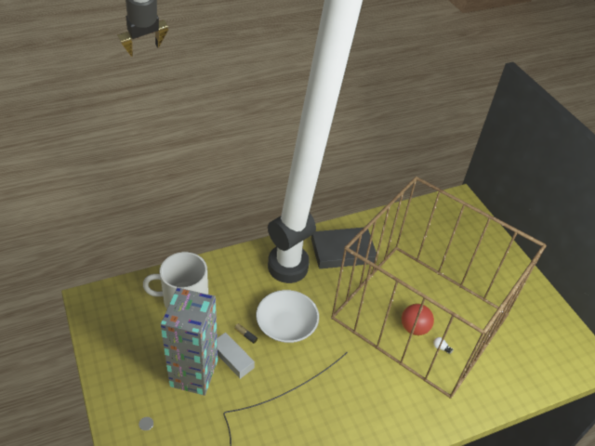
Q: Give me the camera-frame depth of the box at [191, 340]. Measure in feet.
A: 3.4 feet
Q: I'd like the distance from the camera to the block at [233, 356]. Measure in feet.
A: 3.9 feet
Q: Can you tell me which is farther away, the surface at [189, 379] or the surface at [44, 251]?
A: the surface at [44, 251]
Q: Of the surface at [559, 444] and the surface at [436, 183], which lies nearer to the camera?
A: the surface at [559, 444]
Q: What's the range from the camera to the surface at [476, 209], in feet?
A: 4.0 feet
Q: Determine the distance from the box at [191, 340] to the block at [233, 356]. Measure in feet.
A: 0.6 feet
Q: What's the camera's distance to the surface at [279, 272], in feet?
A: 4.3 feet
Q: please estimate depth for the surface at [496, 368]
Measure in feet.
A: 4.1 feet
